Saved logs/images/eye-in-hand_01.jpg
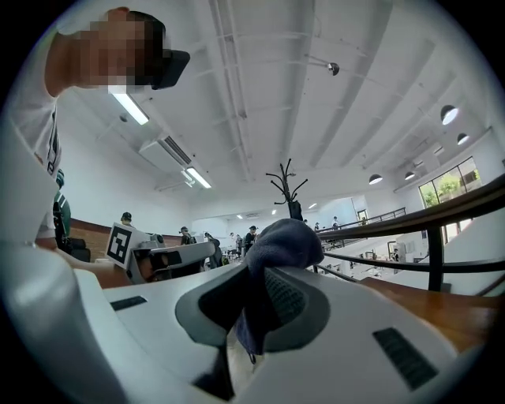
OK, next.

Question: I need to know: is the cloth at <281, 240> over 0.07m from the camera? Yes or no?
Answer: yes

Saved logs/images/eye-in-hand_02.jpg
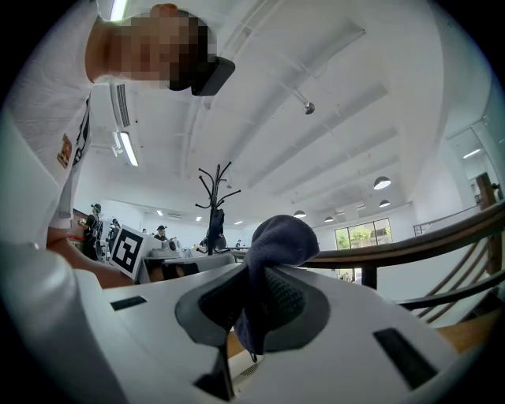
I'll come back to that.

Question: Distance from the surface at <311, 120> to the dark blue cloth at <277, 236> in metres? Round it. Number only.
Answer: 3.9

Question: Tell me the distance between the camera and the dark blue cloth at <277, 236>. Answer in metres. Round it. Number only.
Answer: 0.1

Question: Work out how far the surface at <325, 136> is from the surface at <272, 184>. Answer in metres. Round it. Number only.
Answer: 3.0

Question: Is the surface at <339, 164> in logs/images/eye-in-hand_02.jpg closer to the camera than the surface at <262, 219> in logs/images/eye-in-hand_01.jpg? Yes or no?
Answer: yes

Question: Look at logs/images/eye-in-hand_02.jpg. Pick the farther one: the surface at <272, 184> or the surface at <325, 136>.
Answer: surface at <272, 184>

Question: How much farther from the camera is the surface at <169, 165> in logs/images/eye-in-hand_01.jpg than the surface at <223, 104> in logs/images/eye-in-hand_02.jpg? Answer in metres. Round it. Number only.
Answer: 1.0

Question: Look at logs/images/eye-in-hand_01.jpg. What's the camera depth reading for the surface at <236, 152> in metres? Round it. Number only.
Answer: 4.0

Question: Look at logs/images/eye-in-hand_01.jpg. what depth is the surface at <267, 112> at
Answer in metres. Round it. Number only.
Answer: 2.8

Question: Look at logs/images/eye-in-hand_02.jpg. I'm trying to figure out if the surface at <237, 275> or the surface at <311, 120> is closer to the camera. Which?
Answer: surface at <237, 275>

